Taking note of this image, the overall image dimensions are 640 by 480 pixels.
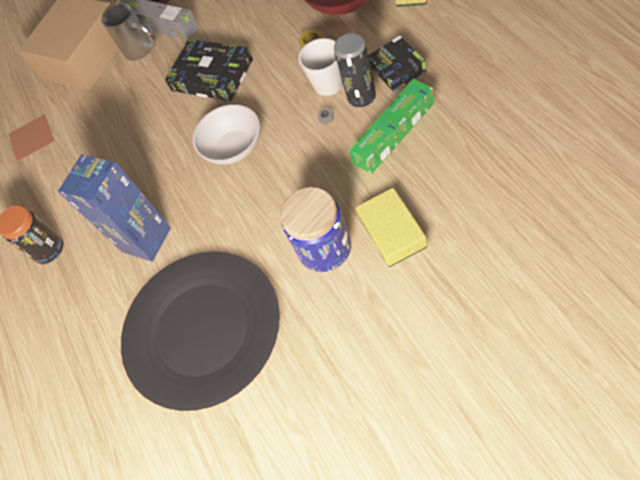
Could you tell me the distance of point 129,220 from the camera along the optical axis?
1022mm

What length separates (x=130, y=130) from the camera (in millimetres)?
1264

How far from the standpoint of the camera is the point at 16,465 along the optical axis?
98.7cm

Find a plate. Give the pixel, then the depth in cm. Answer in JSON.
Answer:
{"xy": [200, 331], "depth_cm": 102.1}

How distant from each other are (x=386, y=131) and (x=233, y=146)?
0.942 ft

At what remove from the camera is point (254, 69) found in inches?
49.95

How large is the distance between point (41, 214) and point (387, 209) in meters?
0.653

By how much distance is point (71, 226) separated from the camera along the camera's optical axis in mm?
1183

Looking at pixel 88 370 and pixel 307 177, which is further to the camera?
pixel 307 177

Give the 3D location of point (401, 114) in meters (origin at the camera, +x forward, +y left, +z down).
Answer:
(1.087, -0.136, -0.209)

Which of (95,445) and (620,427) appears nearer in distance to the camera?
(620,427)

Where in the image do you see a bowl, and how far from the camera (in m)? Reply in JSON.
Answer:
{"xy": [227, 134], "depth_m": 1.200}

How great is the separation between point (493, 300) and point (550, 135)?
0.304m

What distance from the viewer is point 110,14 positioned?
4.313ft

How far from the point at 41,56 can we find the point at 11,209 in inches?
14.96

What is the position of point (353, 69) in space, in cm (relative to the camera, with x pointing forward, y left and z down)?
(107.7, -5.5, -28.1)

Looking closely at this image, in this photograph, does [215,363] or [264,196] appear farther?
[264,196]

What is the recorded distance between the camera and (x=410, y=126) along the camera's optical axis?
3.641 ft

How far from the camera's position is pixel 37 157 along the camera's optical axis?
128.4 centimetres
